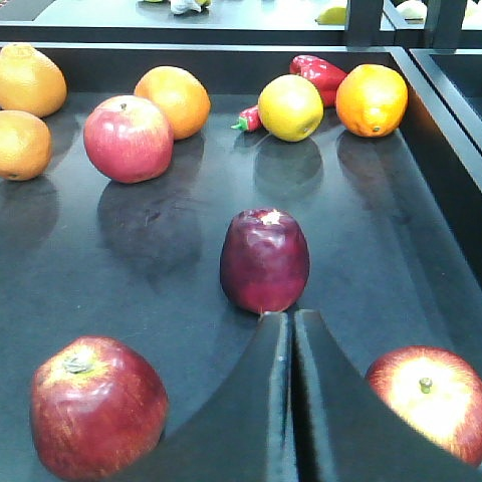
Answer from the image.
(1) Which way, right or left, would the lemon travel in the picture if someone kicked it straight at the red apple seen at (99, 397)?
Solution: Left.
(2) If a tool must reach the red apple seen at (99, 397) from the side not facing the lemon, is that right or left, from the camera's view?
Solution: Left.
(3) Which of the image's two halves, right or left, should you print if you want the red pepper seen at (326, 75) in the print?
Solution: Right.
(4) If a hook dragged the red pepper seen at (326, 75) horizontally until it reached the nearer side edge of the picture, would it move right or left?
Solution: Right.
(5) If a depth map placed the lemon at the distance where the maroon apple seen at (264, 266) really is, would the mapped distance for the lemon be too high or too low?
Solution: Too low.
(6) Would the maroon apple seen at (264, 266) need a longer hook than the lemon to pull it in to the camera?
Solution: No.
